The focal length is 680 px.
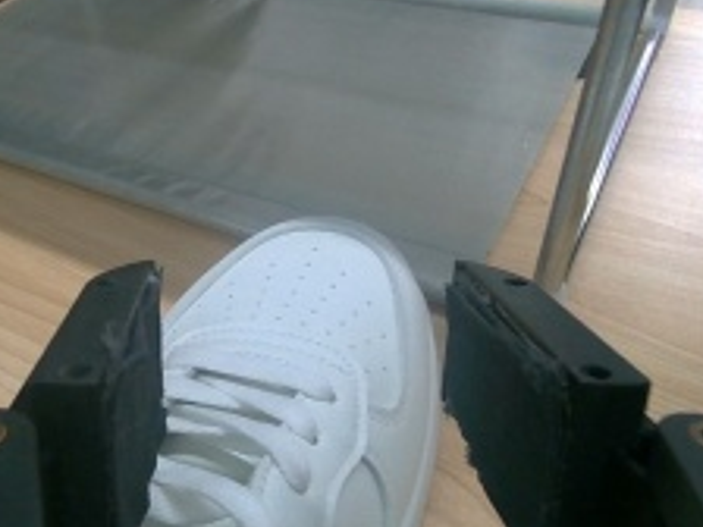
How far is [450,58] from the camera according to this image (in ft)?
1.373

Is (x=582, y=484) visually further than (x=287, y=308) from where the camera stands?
No

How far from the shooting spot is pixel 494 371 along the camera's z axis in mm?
91

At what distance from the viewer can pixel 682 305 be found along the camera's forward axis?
286 mm

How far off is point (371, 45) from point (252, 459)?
34.4 cm

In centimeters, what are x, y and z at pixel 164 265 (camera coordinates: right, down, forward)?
(-8.5, 0.1, 30.3)

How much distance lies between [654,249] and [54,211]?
10.96 inches

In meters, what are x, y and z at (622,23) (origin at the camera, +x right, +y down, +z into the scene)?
(0.067, -0.060, 0.184)

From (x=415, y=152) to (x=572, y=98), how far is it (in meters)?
0.095

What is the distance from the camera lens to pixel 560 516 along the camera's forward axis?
0.257 feet

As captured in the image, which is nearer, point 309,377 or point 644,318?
point 309,377

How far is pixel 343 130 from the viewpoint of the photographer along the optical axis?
372 mm

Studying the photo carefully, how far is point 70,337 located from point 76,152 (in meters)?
0.319

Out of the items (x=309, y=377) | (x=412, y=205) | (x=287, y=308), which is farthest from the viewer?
(x=412, y=205)

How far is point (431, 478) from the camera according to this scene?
0.222m

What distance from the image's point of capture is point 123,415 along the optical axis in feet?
0.248

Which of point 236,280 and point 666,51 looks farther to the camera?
point 666,51

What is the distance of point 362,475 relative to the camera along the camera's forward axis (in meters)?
0.163

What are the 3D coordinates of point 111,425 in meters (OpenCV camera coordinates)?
(-0.026, 0.018, 0.071)

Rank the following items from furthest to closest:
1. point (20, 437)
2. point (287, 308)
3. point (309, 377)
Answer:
point (287, 308) > point (309, 377) > point (20, 437)

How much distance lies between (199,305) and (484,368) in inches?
5.35

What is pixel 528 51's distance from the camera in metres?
0.420

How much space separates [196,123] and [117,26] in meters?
0.150
